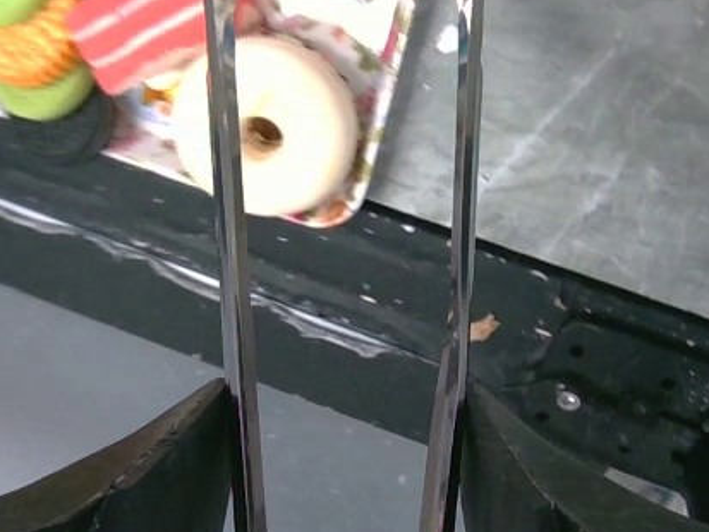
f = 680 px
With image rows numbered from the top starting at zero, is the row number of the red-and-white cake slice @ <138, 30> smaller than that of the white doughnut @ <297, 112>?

yes

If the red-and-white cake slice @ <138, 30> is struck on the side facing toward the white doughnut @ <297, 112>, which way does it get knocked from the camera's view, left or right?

left

